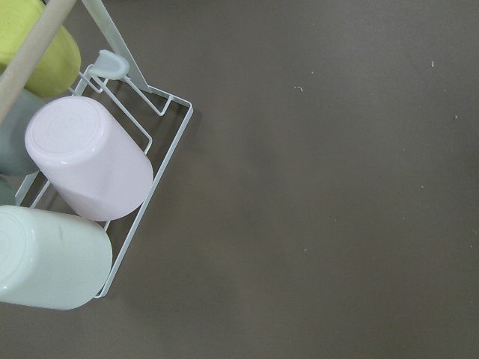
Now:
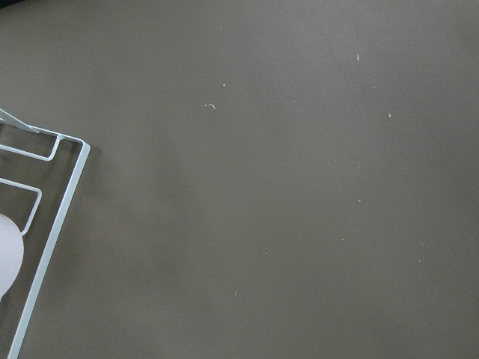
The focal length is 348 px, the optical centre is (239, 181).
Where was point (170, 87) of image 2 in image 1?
[265, 69]
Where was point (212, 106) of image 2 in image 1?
[300, 89]
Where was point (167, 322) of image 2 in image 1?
[243, 265]
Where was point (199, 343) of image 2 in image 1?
[269, 287]
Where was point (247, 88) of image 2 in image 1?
[332, 78]
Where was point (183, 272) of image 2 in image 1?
[262, 225]
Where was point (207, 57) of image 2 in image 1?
[300, 47]
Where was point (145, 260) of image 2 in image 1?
[230, 210]
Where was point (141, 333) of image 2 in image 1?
[221, 271]
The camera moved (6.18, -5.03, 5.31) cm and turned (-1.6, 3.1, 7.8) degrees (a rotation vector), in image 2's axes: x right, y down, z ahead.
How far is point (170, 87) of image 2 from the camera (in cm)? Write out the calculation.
In image 1: (265, 69)
Lens distortion: small
Without the rotation = (265, 69) rotated by (1.6, -3.1, -7.8) degrees = (230, 57)
Disparity in x = 230 - 170 = 60 px
Pixels from centre = 230 - 239 = -9 px
Depth = (focal length * move right - pixels from centre * move ahead) / disparity = (348 * 6.18 - (-9) * 5.31) / 60 = (2150.64 - (-47.79)) / 60 = 2198.43 / 60 = 36.6 cm
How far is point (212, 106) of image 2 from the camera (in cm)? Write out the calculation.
In image 1: (300, 89)
Lens distortion: small
Without the rotation = (300, 89) rotated by (1.6, -3.1, -7.8) degrees = (268, 73)
Disparity in x = 268 - 212 = 56 px
Pixels from centre = 268 - 239 = 29 px
Depth = (focal length * move right - pixels from centre * move ahead) / disparity = (348 * 6.18 - 29 * 5.31) / 56 = (2150.64 - 153.99) / 56 = 1996.65 / 56 = 35.7 cm
